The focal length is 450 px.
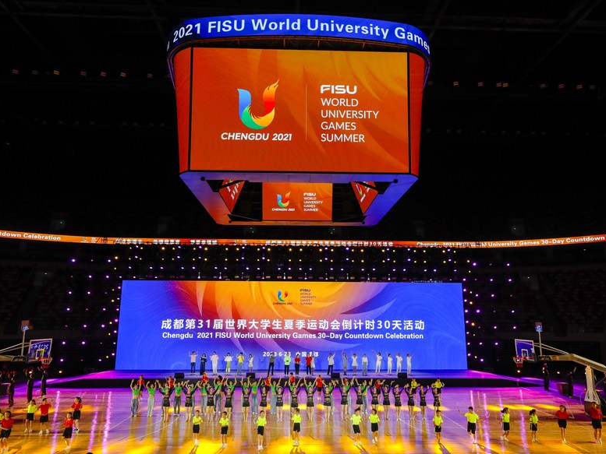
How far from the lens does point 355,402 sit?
71.5 ft

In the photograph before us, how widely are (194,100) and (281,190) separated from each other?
414 centimetres

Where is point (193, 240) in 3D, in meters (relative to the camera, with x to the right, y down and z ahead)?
(-7.18, 0.86, 29.20)

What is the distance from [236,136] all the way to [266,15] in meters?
2.00

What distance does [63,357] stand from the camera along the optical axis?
1133 inches

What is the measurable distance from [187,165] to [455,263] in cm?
2715

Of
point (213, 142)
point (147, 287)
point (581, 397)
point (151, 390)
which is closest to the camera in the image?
point (213, 142)

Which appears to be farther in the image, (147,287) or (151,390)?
(147,287)

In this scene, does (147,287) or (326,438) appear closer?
(326,438)

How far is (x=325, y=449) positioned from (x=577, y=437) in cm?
913

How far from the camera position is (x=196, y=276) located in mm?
30228

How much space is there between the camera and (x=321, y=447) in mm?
14266

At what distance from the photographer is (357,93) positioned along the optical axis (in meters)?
7.40

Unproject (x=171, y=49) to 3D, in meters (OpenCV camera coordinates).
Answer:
(-2.19, -2.97, 7.46)

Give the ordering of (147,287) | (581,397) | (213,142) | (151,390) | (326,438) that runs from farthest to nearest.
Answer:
(147,287)
(581,397)
(151,390)
(326,438)
(213,142)

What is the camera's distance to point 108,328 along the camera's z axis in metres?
29.4

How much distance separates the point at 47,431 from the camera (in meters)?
16.1

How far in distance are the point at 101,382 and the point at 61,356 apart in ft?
18.0

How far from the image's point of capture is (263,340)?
97.0 feet

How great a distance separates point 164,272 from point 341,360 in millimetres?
13210

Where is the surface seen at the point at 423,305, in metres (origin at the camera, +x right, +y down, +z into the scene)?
(8.20, 5.34, 30.50)

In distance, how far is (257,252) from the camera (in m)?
29.8

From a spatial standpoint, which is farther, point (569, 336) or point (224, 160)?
point (569, 336)
